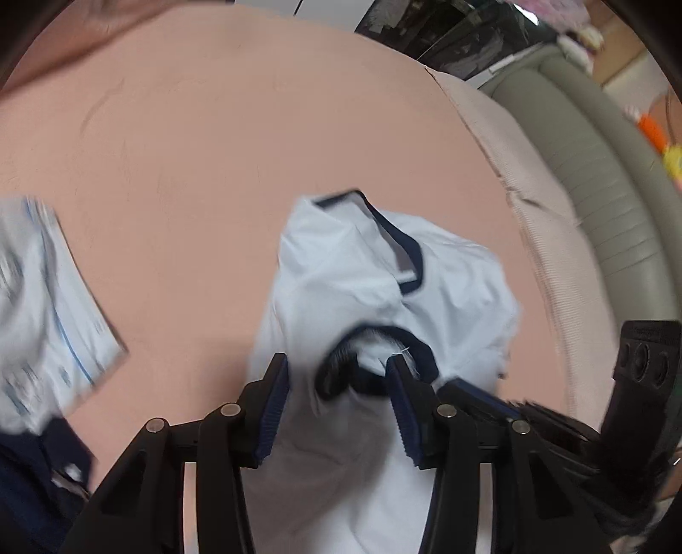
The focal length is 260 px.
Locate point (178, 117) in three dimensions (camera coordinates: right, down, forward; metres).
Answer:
(-0.190, -0.206, 0.215)

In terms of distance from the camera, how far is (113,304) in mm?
145

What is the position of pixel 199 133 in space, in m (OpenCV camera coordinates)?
(-0.155, -0.176, 0.221)

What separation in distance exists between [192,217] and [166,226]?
0.025m

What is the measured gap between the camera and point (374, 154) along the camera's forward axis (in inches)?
12.82

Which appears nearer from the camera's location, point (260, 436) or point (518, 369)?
point (260, 436)

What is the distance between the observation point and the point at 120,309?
0.147 metres

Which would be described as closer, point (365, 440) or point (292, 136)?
point (365, 440)

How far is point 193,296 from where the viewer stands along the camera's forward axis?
0.177 meters

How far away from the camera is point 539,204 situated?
0.502m

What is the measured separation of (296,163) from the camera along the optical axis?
26.1 centimetres

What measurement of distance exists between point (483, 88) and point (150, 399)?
1477mm

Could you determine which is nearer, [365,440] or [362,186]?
[365,440]

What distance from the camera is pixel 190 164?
20.7 centimetres

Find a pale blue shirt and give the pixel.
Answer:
(350, 273)

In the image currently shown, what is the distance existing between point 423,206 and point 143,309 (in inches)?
13.31

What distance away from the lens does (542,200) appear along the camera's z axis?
1.694ft

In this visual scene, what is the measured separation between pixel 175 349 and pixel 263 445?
5.06 inches

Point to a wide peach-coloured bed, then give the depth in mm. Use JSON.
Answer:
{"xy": [179, 141], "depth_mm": 208}
